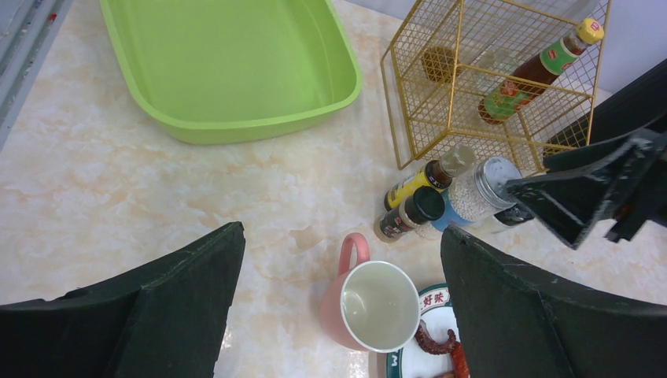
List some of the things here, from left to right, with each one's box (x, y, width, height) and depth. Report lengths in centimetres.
1. green plastic tray: [101, 0, 261, 144], 46.1 cm
2. pink mug: [320, 233, 100, 120], 38.4 cm
3. gold wire rack: [381, 0, 223, 176], 57.0 cm
4. yellow label bottle: [384, 145, 92, 66], 38.6 cm
5. white plate green rim: [386, 284, 72, 94], 43.8 cm
6. spice jar black lid: [405, 187, 40, 37], 37.4 cm
7. sauce bottle yellow cap: [576, 18, 28, 27], 41.5 cm

